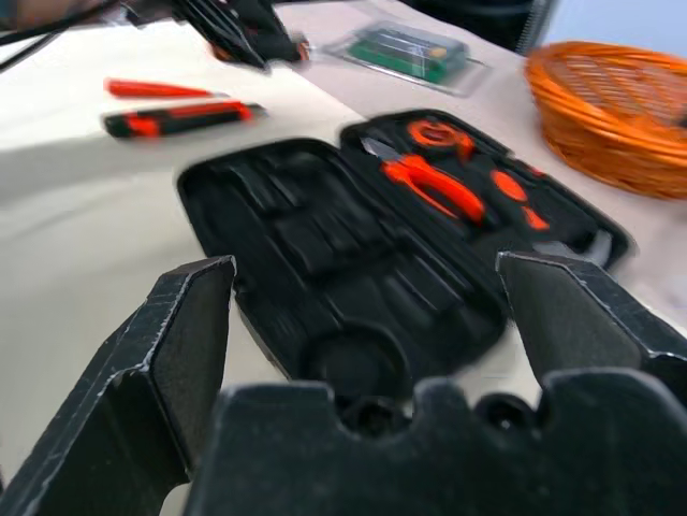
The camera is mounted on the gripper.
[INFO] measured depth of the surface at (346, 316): 26.1 centimetres.
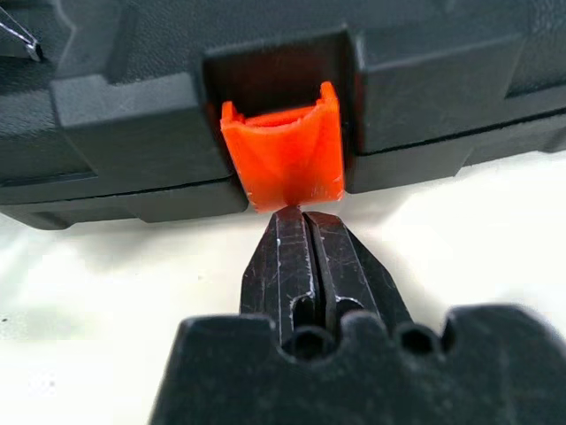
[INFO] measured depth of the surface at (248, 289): 7.3 centimetres.
